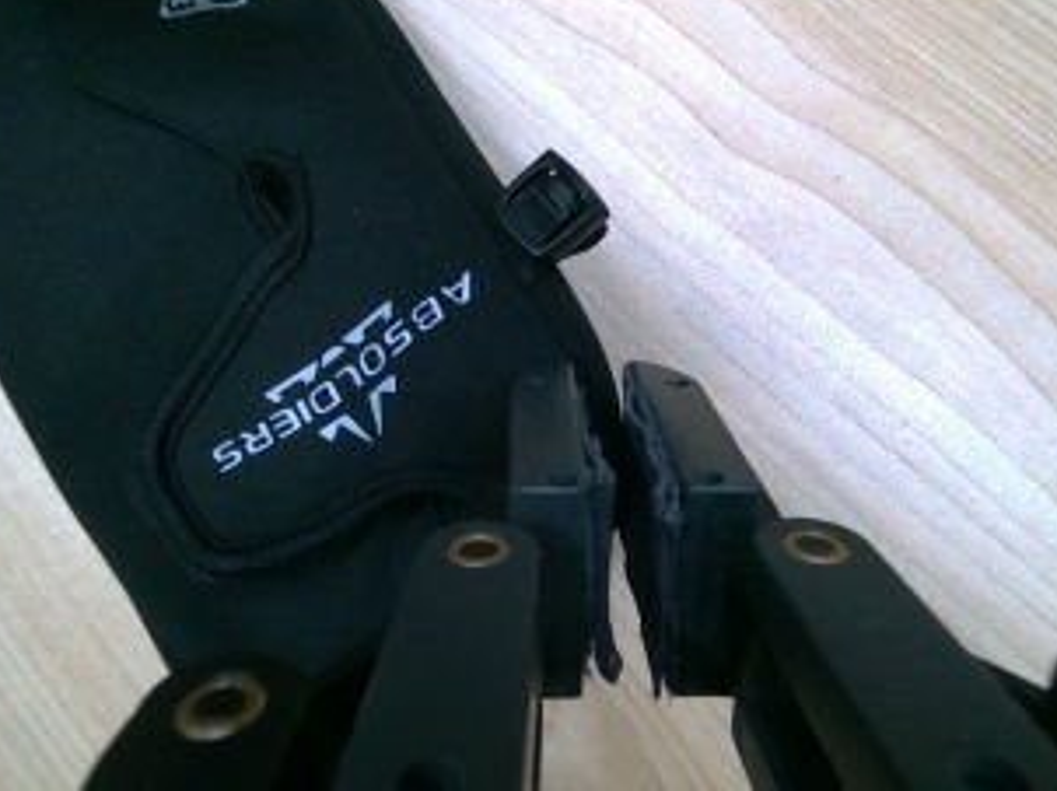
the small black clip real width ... 1.2cm
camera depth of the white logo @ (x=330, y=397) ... 10.6cm
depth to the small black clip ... 11.0cm
